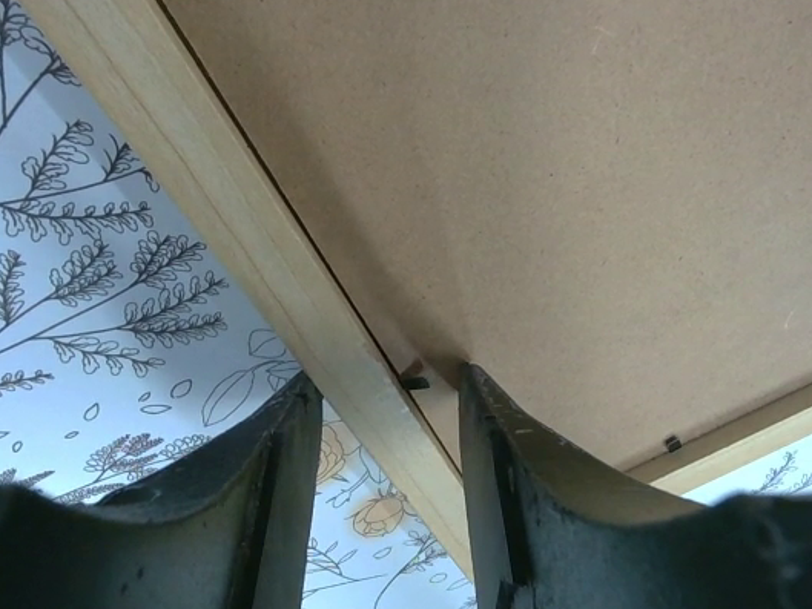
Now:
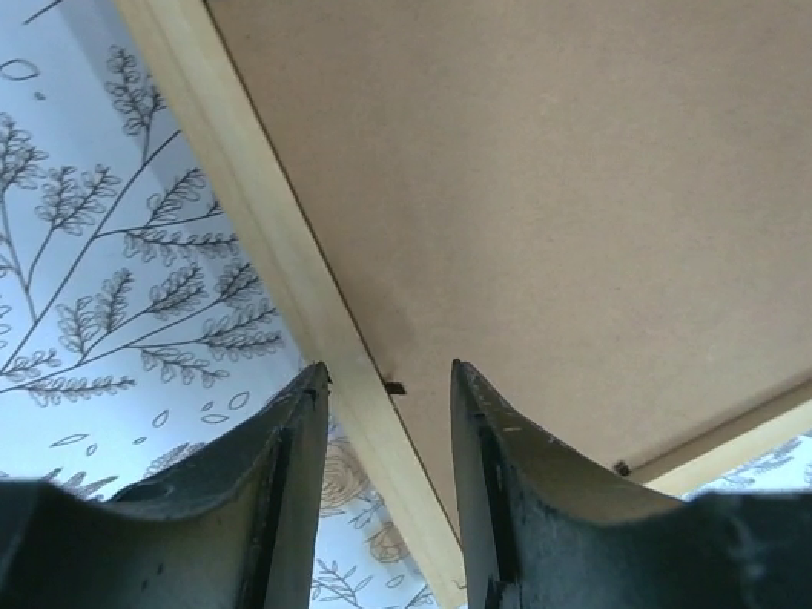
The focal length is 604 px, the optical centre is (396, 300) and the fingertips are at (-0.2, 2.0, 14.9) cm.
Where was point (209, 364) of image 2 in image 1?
[139, 352]
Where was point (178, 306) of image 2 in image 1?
[88, 290]
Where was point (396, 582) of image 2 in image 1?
[384, 553]
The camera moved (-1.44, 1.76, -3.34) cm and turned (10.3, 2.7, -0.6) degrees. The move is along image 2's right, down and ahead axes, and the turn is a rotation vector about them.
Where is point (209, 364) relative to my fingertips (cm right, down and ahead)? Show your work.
In image 1: (139, 352)
Lens distortion: small
With the camera's turn undone = (139, 352) rotated by (-10.3, -2.7, 0.6) degrees = (94, 464)
Parallax in x = 94 - 209 = -115 px
Pixels from centre = 94 - 396 = -302 px
Depth = (focal length · move right - pixels from centre · move ahead) / parallax = (604 · (-1.44) - (-302) · (-3.34)) / (-115) = (-869.76 - 1008.68) / (-115) = -1878.44 / (-115) = 16.3 cm
Right of the camera = (x - centre x) · depth / focal length = (209 - 396) · 16.3 / 604 = -5.0 cm
Down from the camera = (y - centre y) · depth / focal length = (364 - 300) · 16.3 / 604 = 1.7 cm
From the fingertips = (right, down, depth) - fingertips = (-5.0, 1.7, 16.3) - (-0.2, 2.0, 14.9) = (-4.8, -0.3, 1.4) cm
Between the fingers? maybe
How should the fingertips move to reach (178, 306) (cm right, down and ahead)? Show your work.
In image 1: (88, 290)
Lens distortion: small
With the camera's turn undone = (88, 290) rotated by (-10.3, -2.7, 0.6) degrees = (46, 397)
Parallax in x = 46 - 178 = -132 px
Pixels from centre = 46 - 396 = -350 px
Depth = (focal length · move right - pixels from centre · move ahead) / parallax = (604 · (-1.44) - (-350) · (-3.34)) / (-132) = (-869.76 - 1169) / (-132) = -2038.76 / (-132) = 15.4 cm
Right of the camera = (x - centre x) · depth / focal length = (178 - 396) · 15.4 / 604 = -5.6 cm
Down from the camera = (y - centre y) · depth / focal length = (306 - 300) · 15.4 / 604 = 0.2 cm
From the fingertips = (right, down, depth) - fingertips = (-5.6, 0.2, 15.4) - (-0.2, 2.0, 14.9) = (-5.4, -1.8, 0.5) cm
Between the fingers? no
